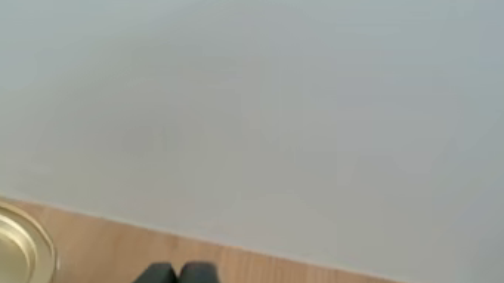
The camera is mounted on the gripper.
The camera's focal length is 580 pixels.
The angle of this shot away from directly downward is 65 deg.
